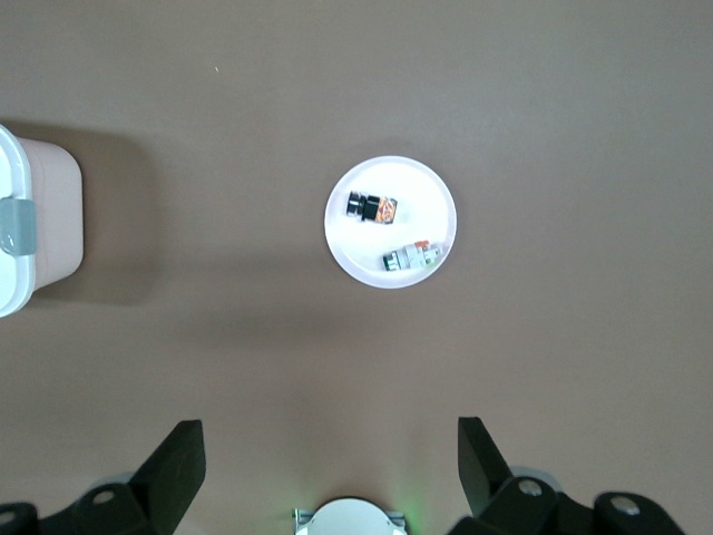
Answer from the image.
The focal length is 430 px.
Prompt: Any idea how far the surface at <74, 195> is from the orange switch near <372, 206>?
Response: 42.4 cm.

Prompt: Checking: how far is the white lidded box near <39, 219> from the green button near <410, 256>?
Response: 47.9 cm.

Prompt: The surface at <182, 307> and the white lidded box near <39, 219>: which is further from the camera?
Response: The surface at <182, 307>.

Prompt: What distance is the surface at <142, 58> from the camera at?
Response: 59.4 cm.

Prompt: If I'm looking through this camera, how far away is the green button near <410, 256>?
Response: 61.0 cm.

